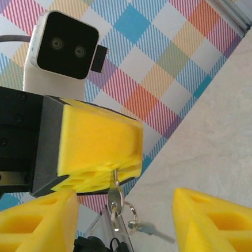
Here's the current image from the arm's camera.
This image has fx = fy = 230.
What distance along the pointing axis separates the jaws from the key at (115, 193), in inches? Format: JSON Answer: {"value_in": 0.6}
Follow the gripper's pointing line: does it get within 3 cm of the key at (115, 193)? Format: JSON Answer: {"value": true}
